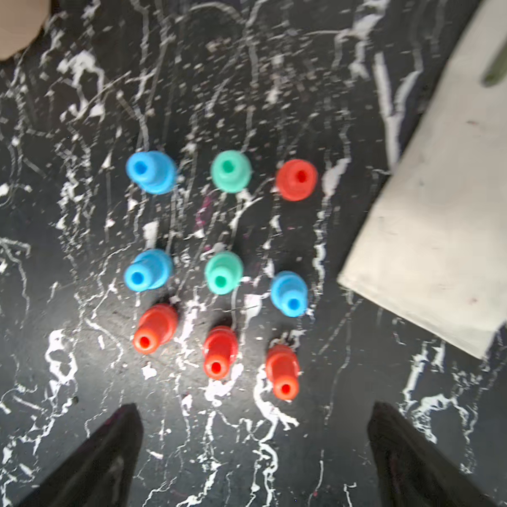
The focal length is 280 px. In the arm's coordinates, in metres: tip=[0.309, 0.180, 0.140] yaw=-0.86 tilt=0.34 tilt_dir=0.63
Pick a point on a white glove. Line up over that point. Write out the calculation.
White glove: at (478, 219)
Going straight down, the gripper lands at: (255, 303)
Offset right in the picture ≈ 0.164 m
Offset up in the picture ≈ 0.062 m
Picture right, in the arm's axes = (cos(yaw), sin(yaw)) = (cos(-0.86), sin(-0.86)) = (0.652, -0.758)
Picture up, in the arm's axes = (-sin(yaw), cos(yaw)) = (0.758, 0.652)
Move = offset right * picture right + offset up * picture up = 0.164 * (0.652, -0.758) + 0.062 * (0.758, 0.652) = (0.154, -0.084) m
New position = tip + move = (0.309, 0.180) + (0.154, -0.084) = (0.463, 0.096) m
Length of the move = sqrt(0.154^2 + (-0.084)^2) = 0.175 m
Lined up to begin with (within 0.02 m)? 0.175 >= 0.02, so no
